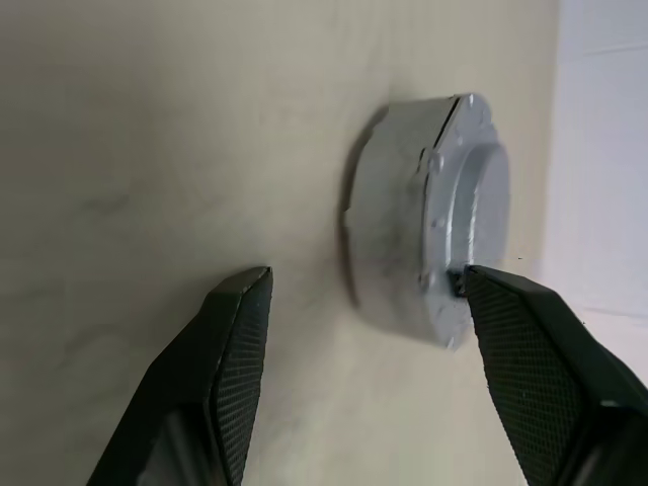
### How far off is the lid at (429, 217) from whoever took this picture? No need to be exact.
108 mm or so.

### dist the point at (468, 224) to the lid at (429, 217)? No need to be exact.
I'd say 13 mm.

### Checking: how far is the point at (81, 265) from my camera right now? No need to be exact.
Roughly 70 mm.

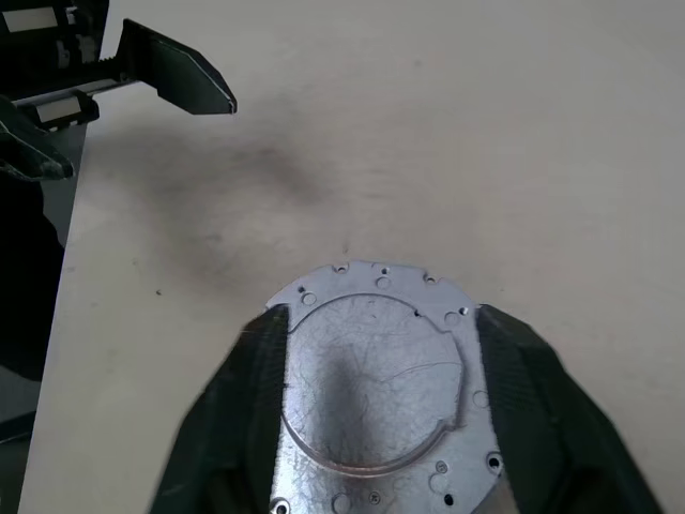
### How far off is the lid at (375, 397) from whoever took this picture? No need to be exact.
111 mm or so.

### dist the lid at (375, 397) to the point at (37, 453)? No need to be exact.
I'd say 151 mm.

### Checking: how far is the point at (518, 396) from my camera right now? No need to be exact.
Roughly 78 mm.

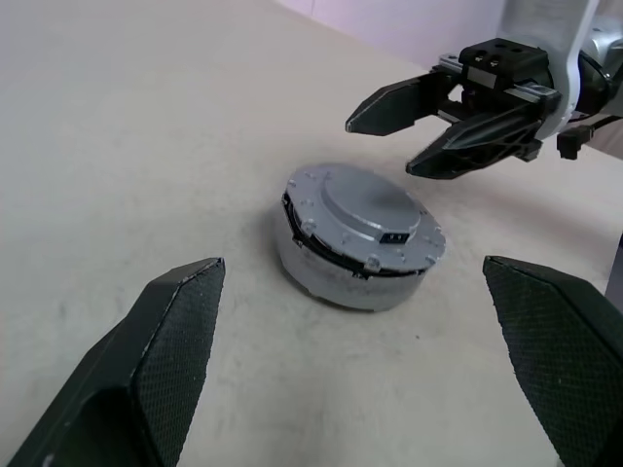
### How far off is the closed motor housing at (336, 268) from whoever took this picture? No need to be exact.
184 mm or so.

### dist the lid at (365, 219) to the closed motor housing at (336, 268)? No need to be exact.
I'd say 29 mm.

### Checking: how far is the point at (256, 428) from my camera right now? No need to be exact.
Roughly 150 mm.

